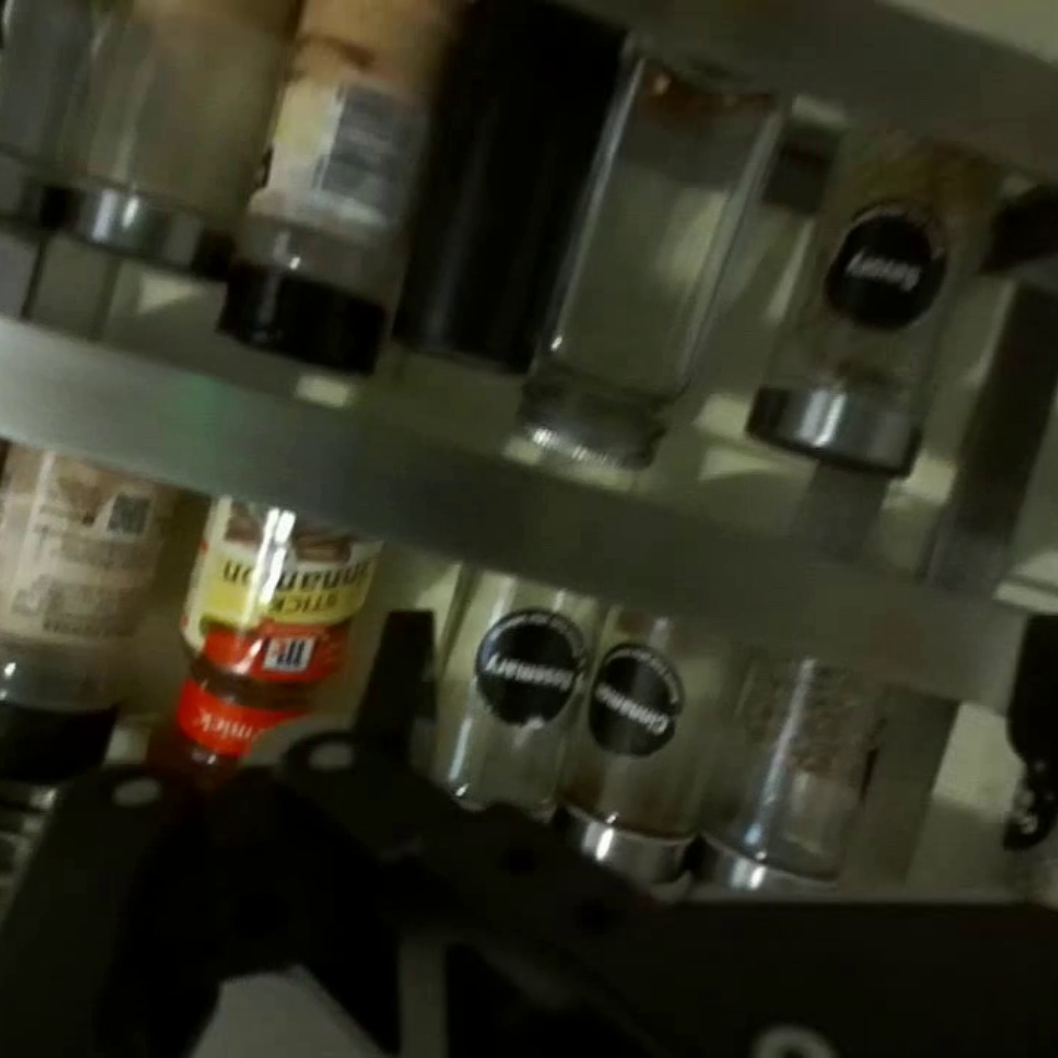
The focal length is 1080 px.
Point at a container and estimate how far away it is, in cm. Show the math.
Position in the image: (904, 218)
Endpoints: (824, 459), (932, 142)
Span in pixels = √((932 - 824)² + (459 - 142)²) = 335 px
Actual span ≈ 8.0 cm
Depth = focal length · actual span / span in pixels = 1080 · 8.0 / 335 = 25.8 cm
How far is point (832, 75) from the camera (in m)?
0.25
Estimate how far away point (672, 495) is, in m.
0.32
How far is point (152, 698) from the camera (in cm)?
31.5
